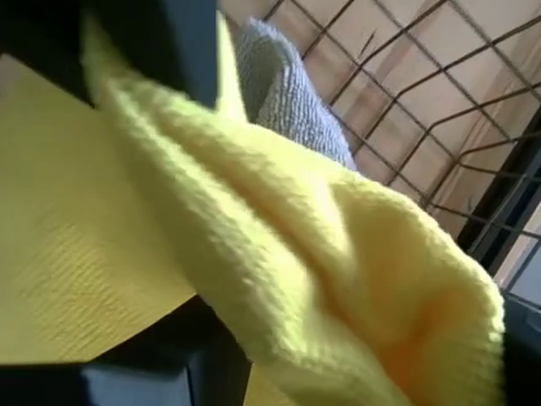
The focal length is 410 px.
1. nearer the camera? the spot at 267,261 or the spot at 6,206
The spot at 267,261
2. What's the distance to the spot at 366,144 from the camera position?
Approx. 0.22 meters
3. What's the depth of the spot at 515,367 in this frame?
Approx. 0.06 meters
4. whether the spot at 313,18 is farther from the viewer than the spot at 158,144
Yes
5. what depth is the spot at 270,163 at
Approx. 0.07 meters
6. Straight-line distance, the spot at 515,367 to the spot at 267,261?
Approx. 0.04 meters
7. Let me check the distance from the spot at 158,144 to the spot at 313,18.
Approx. 0.16 meters
